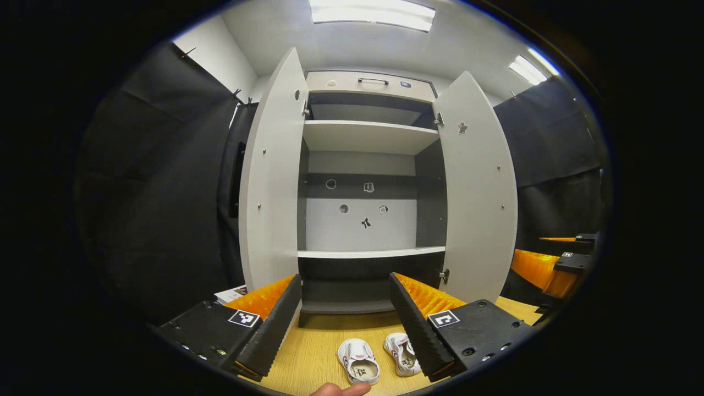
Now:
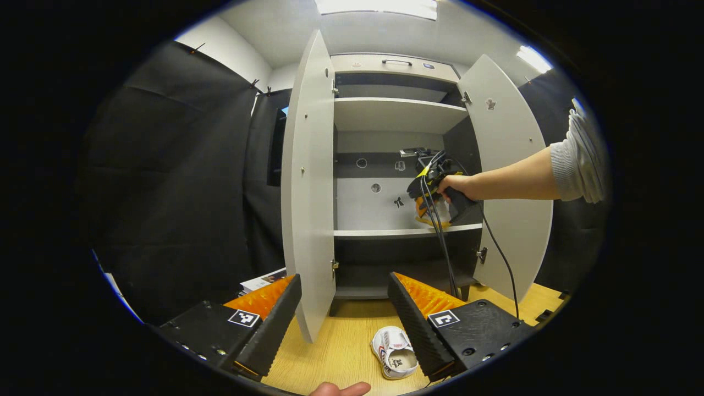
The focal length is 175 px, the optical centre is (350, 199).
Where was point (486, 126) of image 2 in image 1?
[455, 150]
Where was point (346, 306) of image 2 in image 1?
[313, 319]
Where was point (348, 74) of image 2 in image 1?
[322, 93]
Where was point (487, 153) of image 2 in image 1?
[453, 179]
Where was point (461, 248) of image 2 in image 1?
[425, 270]
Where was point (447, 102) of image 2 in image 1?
[420, 124]
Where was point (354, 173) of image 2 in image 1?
[323, 194]
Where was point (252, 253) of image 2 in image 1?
[226, 265]
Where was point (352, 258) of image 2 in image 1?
[317, 276]
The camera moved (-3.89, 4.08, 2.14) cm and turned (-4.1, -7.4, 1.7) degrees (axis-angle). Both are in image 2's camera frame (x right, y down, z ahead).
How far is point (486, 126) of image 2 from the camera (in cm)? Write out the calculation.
Match in image 1: (455, 150)
Lens distortion: too large to triangulate
Depth by eye ~ 34.4 cm
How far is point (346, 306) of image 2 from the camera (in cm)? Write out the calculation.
Match in image 1: (313, 319)
Lens distortion: too large to triangulate
Depth by eye ~ 48.5 cm
